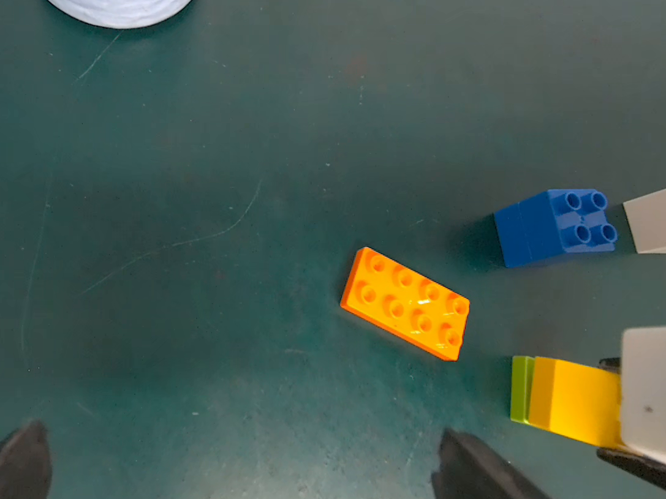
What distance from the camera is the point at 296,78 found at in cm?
24.1

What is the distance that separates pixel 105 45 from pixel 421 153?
19.2 cm

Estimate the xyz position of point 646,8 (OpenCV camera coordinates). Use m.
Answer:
(0.236, -0.177, 0.369)

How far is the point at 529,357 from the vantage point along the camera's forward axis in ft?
0.833

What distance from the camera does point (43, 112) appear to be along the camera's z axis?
181mm

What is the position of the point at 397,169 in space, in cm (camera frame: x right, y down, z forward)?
(3.5, -4.5, 25.2)

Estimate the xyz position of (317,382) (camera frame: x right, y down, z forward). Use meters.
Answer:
(-0.009, 0.060, 0.206)

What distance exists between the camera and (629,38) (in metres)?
0.353

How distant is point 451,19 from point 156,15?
0.198m

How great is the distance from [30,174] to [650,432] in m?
0.270

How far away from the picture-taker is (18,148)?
17.3cm

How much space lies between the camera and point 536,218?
0.248 meters

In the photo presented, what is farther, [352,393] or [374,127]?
[374,127]

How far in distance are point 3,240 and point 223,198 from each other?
0.348ft

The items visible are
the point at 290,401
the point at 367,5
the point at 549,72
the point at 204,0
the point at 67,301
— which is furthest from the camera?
the point at 549,72

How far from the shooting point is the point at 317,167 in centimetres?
23.3

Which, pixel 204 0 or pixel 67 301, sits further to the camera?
pixel 204 0

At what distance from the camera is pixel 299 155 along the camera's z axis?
0.756 ft

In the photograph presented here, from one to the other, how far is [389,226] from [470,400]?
9.3 cm

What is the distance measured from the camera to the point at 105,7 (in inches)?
7.30

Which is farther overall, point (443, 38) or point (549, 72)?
point (549, 72)

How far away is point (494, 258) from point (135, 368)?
204 mm

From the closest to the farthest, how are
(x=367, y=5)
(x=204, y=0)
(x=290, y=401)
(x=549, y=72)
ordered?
(x=290, y=401) → (x=204, y=0) → (x=367, y=5) → (x=549, y=72)
